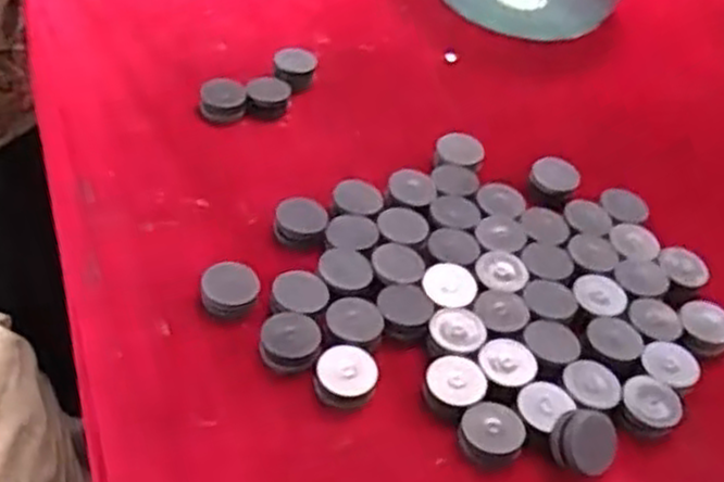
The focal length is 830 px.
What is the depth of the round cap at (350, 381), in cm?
46.5
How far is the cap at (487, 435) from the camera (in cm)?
45.1
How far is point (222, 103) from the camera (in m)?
0.61
